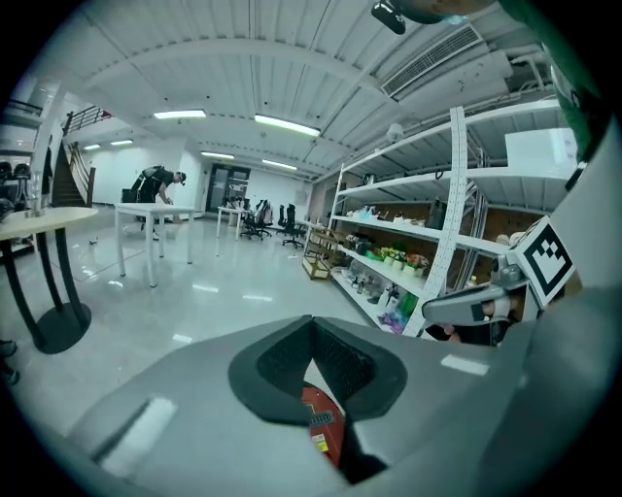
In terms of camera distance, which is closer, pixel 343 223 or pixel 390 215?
pixel 390 215

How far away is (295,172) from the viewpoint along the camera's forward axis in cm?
520.6

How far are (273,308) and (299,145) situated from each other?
4209 mm

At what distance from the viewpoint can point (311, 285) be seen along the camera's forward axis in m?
2.003

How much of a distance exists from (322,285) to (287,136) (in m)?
3.750

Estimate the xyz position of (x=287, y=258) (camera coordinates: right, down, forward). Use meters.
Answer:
(-0.484, 0.294, 2.994)

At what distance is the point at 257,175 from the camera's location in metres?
5.043

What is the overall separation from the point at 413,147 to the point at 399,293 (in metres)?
1.609

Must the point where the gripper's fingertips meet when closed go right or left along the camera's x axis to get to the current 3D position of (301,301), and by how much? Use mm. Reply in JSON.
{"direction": "left", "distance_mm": 107}

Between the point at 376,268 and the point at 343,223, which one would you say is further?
the point at 343,223

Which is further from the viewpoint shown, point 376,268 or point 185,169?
point 185,169

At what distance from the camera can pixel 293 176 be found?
209.06 inches

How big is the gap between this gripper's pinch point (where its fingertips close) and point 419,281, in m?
1.347

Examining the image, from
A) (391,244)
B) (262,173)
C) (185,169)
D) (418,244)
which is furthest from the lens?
(262,173)

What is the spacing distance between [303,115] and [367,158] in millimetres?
1760

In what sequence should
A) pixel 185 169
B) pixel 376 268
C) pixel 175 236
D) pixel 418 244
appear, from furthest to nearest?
1. pixel 185 169
2. pixel 175 236
3. pixel 418 244
4. pixel 376 268

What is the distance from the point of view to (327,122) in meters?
2.358

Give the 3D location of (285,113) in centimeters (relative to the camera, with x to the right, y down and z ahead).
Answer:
(-50.6, -263.6, 232.5)

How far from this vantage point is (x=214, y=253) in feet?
7.560

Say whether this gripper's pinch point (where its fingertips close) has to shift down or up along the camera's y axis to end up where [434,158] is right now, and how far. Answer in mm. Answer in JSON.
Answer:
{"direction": "up", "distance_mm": 987}

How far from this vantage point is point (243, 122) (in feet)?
8.780

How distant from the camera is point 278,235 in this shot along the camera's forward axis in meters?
5.497

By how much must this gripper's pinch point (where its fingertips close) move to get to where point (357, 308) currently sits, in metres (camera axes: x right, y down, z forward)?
(0.549, 0.711, 1.520)

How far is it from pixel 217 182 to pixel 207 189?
0.597 m

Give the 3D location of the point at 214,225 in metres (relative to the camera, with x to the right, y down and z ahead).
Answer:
(-3.488, -0.684, 4.743)

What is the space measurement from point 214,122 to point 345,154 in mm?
3427

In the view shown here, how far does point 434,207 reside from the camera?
851 mm
